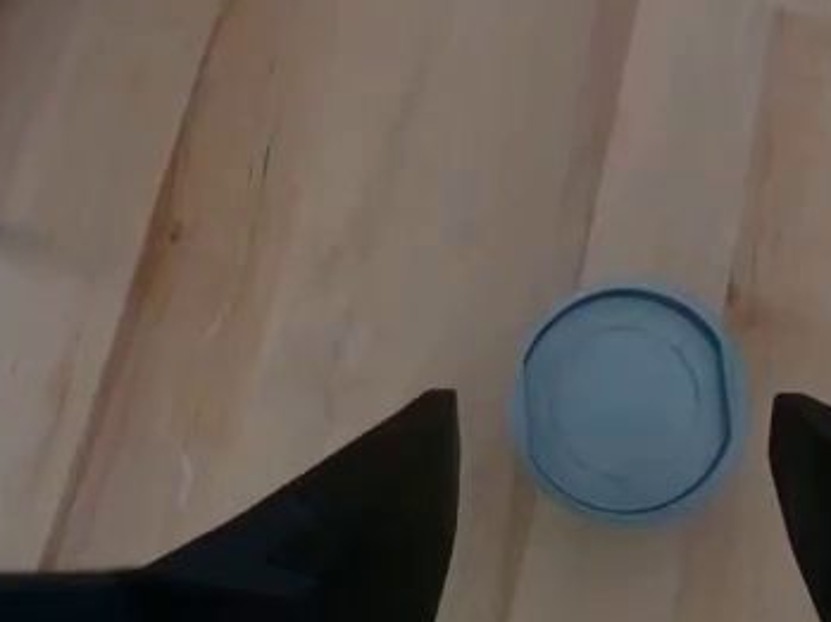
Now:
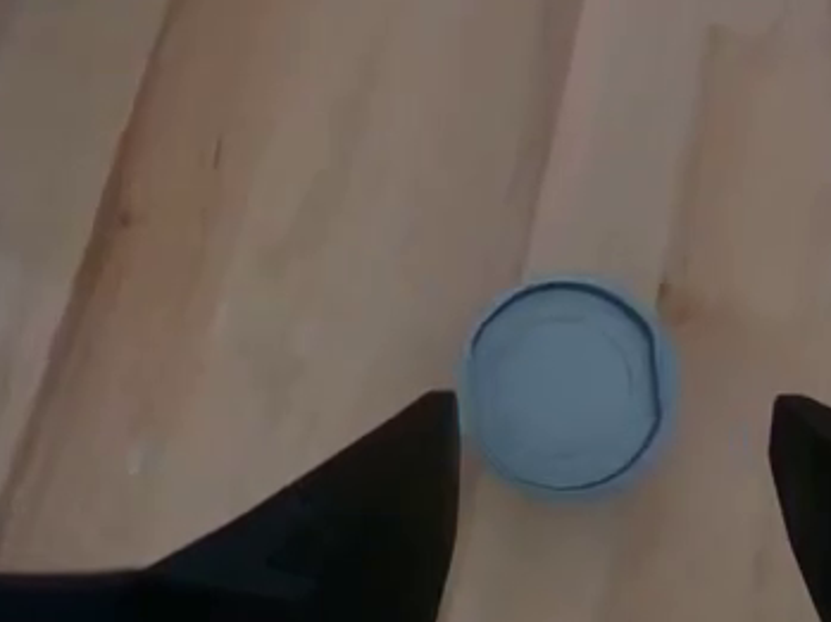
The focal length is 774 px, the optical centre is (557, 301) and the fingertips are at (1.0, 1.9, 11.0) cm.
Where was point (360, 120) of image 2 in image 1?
[410, 124]
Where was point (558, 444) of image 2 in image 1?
[616, 464]
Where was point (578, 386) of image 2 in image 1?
[639, 401]
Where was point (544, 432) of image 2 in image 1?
[601, 451]
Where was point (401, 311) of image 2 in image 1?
[454, 320]
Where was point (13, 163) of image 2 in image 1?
[68, 179]
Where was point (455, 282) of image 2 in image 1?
[510, 289]
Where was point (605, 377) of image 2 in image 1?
[669, 392]
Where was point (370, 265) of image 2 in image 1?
[421, 273]
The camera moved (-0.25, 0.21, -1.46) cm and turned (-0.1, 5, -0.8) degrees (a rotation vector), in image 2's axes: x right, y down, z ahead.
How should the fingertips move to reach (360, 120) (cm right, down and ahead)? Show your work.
Same point in image 1: (410, 124)
Lens distortion: small
With the camera's turn undone = (410, 124) rotated by (0.1, -5, 0.8) degrees = (341, 116)
Parallax in x = 341 − 360 = -19 px
Pixels from centre = 341 − 557 = -216 px
Depth = (focal length × move right − pixels from centre × move ahead) ÷ parallax = (774 × (-0.25) − (-216) × (-1.46)) ÷ (-19) = (-193.5 − 315.36) ÷ (-19) = -508.86 ÷ (-19) = 26.8 cm
Right of the camera = (x − centre x) × depth ÷ focal length = (360 − 557) × 26.8 ÷ 774 = -6.8 cm
Down from the camera = (y − centre y) × depth ÷ focal length = (120 − 301) × 26.8 ÷ 774 = -6.3 cm
Offset = (right, down, depth) − fingertips = (-6.8, -6.3, 26.8) − (1.0, 1.9, 11.0) = (-7.8, -8.2, 15.8) cm
Between the fingers? no
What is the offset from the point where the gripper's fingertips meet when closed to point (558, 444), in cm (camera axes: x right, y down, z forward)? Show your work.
Same point in image 1: (616, 464)
Lens distortion: small
With the camera's turn undone = (616, 464) rotated by (0.1, -5, 0.8) degrees = (546, 462)
Parallax in y = 462 − 444 = 18 px
Pixels from centre = 462 − 301 = 161 px
Depth = (focal length × move down − pixels from centre × move ahead) ÷ parallax = (774 × 0.21 − 161 × (-1.46)) ÷ 18 = (162.54 − (-235.06)) ÷ 18 = 397.6 ÷ 18 = 22.1 cm
Right of the camera = (x − centre x) × depth ÷ focal length = (558 − 557) × 22.1 ÷ 774 = 0.0 cm
Down from the camera = (y − centre y) × depth ÷ focal length = (444 − 301) × 22.1 ÷ 774 = 4.1 cm
Offset = (right, down, depth) − fingertips = (0.0, 4.1, 22.1) − (1.0, 1.9, 11.0) = (-1.0, 2.2, 11.1) cm
Between the fingers? no
